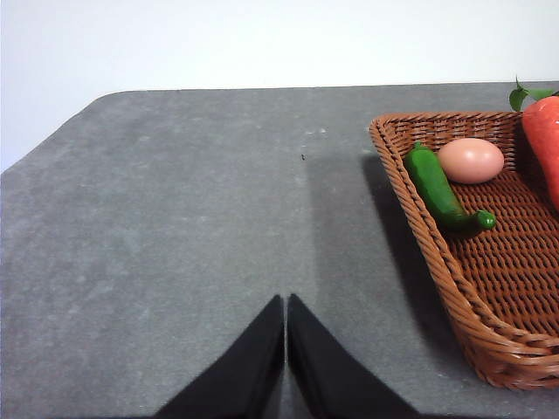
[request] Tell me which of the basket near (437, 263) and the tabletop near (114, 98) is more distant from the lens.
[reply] Farther: the tabletop
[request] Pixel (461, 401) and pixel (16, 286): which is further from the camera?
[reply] Pixel (16, 286) is farther.
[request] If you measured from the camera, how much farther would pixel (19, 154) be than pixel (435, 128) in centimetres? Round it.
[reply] I'd say 34 centimetres.
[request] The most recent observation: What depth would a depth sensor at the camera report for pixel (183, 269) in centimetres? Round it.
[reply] Around 31 centimetres.
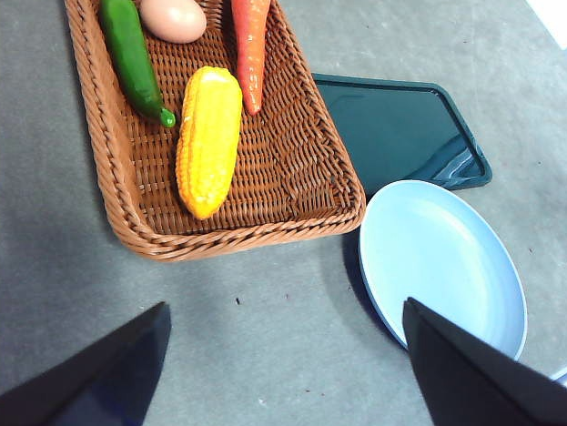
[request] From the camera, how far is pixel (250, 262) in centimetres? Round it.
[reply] The camera is 34 centimetres from pixel (250, 262).
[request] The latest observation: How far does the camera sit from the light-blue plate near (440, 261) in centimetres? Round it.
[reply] Estimated at 44 centimetres.
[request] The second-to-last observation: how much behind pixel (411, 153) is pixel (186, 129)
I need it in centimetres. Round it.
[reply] Looks like 18 centimetres.
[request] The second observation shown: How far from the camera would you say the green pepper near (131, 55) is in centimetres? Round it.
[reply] 34 centimetres.
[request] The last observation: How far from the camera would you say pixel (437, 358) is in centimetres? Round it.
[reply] That's 10 centimetres.
